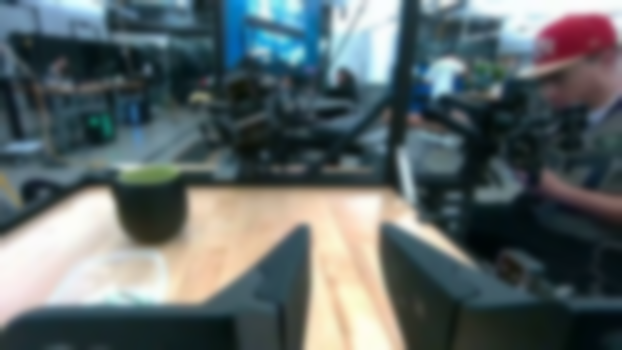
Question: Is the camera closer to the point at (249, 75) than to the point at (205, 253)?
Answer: No.

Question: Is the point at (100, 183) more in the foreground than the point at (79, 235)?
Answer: No.

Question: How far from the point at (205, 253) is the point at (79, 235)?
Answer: 219 millimetres.

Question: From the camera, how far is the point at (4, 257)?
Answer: 434 millimetres.

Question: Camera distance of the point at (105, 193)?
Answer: 666 millimetres.

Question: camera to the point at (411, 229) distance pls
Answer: 581 millimetres.

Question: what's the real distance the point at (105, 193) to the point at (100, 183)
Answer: 65 millimetres.

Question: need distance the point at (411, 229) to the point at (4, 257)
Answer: 629 millimetres.

